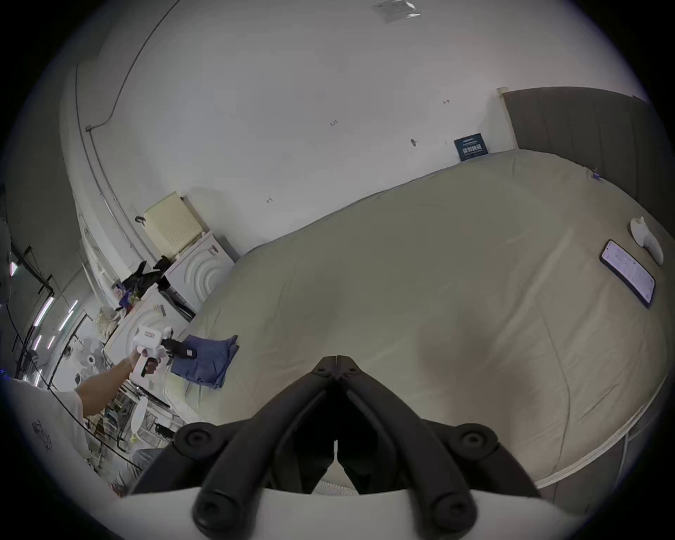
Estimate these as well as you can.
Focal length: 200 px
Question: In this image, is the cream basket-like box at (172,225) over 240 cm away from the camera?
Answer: No.

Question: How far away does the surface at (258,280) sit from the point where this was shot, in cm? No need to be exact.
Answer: 87 cm or so.

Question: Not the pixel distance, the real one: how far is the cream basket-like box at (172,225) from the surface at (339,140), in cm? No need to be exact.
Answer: About 139 cm apart.

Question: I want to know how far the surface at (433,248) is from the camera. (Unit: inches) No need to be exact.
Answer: Looks like 17 in.

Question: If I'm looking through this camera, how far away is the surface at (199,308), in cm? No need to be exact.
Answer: Approximately 116 cm.

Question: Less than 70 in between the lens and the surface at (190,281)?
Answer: Yes.

